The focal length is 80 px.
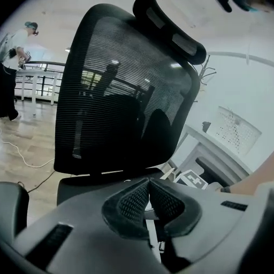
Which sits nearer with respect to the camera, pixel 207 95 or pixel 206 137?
pixel 206 137

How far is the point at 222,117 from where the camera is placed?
340 mm

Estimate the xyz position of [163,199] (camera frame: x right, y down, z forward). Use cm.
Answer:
(2.6, 6.7, 7.0)

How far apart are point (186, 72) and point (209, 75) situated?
1.226m

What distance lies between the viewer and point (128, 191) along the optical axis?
2.95 inches

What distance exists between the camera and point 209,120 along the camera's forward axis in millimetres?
793

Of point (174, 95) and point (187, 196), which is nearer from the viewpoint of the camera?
point (187, 196)

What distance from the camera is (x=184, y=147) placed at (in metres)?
1.118

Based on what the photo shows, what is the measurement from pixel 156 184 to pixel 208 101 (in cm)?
130.8

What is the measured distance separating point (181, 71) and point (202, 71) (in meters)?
1.026

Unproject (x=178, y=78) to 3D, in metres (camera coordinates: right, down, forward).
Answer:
(0.152, -0.226, 0.246)

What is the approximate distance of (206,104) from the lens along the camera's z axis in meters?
0.829

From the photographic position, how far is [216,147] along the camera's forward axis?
13.07 inches

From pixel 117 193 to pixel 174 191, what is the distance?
0.056 metres

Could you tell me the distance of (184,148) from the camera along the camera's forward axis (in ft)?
3.662

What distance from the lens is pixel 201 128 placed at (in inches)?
34.96

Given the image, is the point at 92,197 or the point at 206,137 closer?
the point at 92,197
